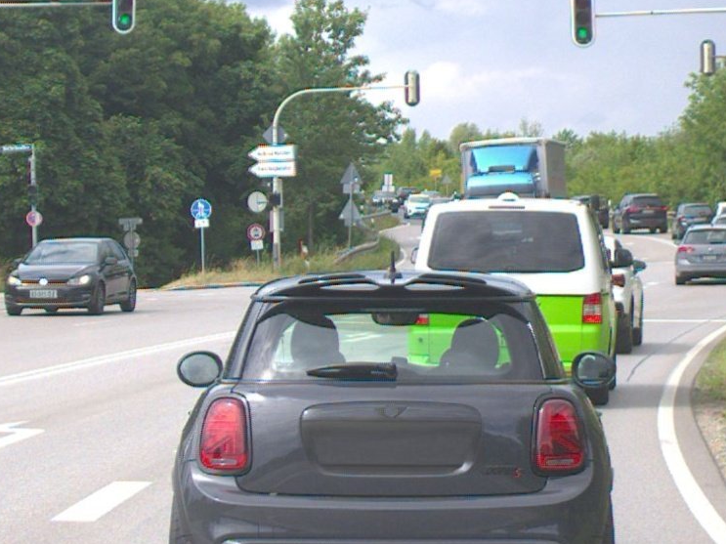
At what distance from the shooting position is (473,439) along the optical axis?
12.3 meters

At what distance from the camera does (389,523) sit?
478 inches

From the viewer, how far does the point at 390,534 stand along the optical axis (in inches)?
480

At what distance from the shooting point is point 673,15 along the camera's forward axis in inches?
2428

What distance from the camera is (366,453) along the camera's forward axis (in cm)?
1227

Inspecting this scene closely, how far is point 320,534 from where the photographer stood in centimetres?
1219

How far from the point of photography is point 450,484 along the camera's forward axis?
12278 millimetres
